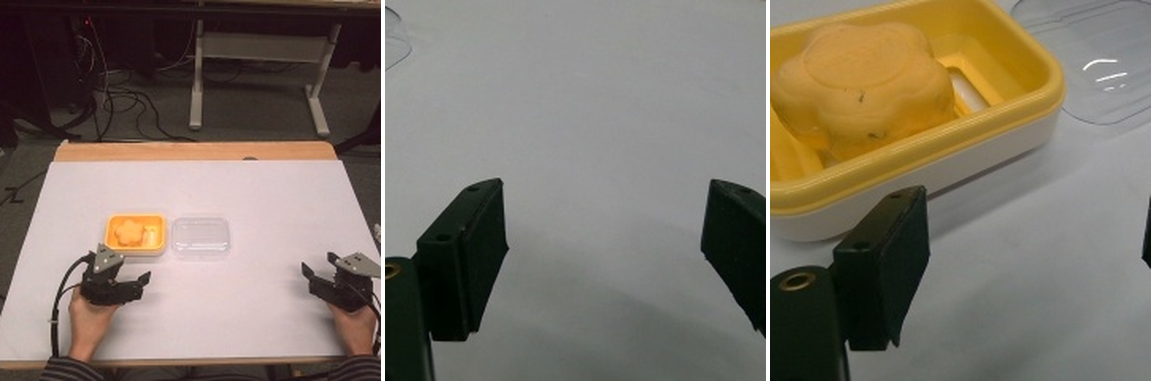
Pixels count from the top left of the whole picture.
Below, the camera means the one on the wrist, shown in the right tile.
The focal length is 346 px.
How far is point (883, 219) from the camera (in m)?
0.08
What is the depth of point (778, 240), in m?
0.13
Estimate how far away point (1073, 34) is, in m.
0.23
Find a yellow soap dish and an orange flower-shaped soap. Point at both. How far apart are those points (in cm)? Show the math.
Yellow soap dish: at (1016, 119), depth: about 13.2 cm
Orange flower-shaped soap: at (861, 84), depth: about 11.6 cm
Offset in the image plane: about 5.4 cm
Depth offset = 13.2 - 11.6 = 1.6 cm
Distance = sqrt(offset in the image plane^2 + depth offset^2) = sqrt(5.4^2 + 1.6^2) = 5.6 cm
